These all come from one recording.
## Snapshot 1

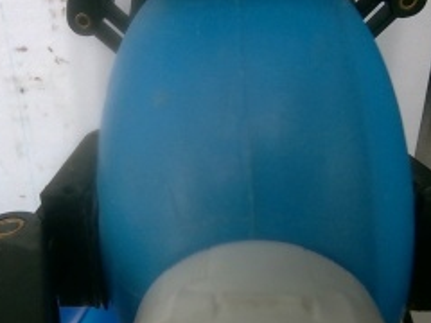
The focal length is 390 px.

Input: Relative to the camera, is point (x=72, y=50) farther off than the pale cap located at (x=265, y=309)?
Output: yep
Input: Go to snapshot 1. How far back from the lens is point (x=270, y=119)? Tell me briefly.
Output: About 6.5 centimetres from the camera.
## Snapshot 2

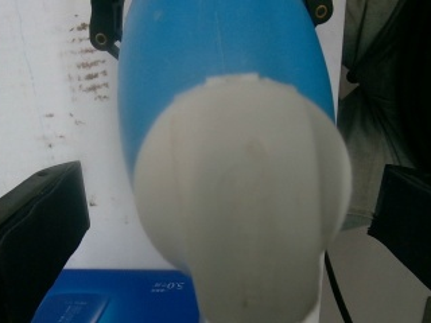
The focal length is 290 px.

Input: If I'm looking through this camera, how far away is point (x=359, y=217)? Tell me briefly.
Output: Its depth is about 45.2 centimetres.
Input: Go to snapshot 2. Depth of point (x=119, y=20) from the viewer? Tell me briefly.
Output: About 12.6 centimetres from the camera.
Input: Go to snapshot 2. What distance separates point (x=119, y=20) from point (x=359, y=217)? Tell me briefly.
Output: Looks like 44.1 centimetres.
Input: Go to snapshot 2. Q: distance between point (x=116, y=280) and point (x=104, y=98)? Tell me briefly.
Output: Just about 19.8 centimetres.
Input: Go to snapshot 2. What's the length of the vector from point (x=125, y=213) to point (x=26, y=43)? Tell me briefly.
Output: Just about 19.6 centimetres.
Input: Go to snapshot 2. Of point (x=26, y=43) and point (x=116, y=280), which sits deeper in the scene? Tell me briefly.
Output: Point (x=116, y=280) is deeper.
